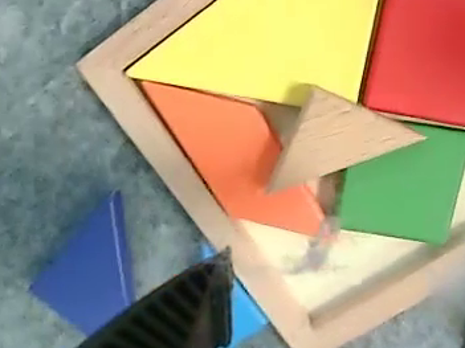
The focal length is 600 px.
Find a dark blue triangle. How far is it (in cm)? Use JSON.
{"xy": [92, 271], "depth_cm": 19.5}
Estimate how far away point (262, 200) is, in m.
0.183
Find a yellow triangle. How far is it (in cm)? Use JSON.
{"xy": [290, 12], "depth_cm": 16.6}
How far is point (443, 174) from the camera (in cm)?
17.4
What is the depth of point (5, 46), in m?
0.186
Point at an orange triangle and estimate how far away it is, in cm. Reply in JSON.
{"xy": [223, 144], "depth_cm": 17.9}
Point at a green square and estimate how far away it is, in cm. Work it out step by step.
Pixel: (408, 183)
Opposite edges: (345, 170), (459, 189)
Apparent size = sqrt((459 - 345)^2 + (189 - 170)^2) = 116 px
Physical size: about 3.4 cm
Distance from the camera = focal length * physical size / apparent size = 600 * 3.4 / 116 = 17.6 cm
